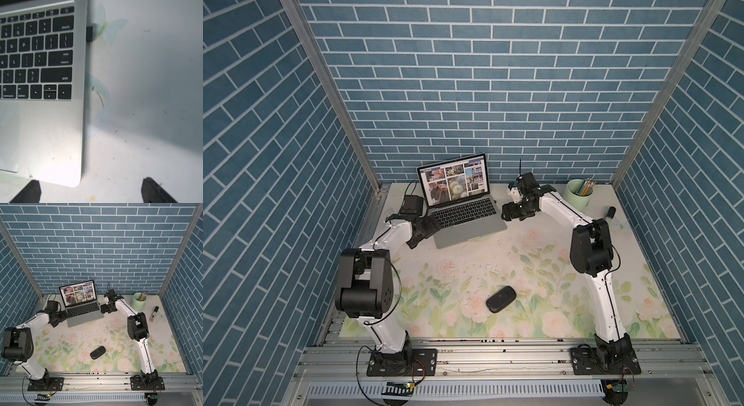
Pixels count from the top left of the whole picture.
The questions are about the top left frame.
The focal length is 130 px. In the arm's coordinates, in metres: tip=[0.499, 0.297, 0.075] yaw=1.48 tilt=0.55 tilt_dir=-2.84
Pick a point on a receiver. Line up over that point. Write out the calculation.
Receiver: at (88, 34)
Going straight down, the gripper lands at: (98, 160)
Error right in the image ≈ -0.012 m
Error up in the image ≈ 0.140 m
Image right, in the arm's axes = (cos(yaw), sin(yaw)) = (cos(1.48), sin(1.48)) = (0.091, 0.996)
Image up, in the arm's axes = (-sin(yaw), cos(yaw)) = (-0.996, 0.091)
Move = error right × image right + error up × image up = -0.012 × (0.091, 0.996) + 0.140 × (-0.996, 0.091) = (-0.141, 0.001) m
Target = tip + move = (0.499, 0.297) + (-0.141, 0.001) = (0.358, 0.298) m
Distance to move = √((-0.141)² + 0.001²) = 0.141 m
Lined up to begin with (within 0.02 m)? 0.141 ≥ 0.02, so no
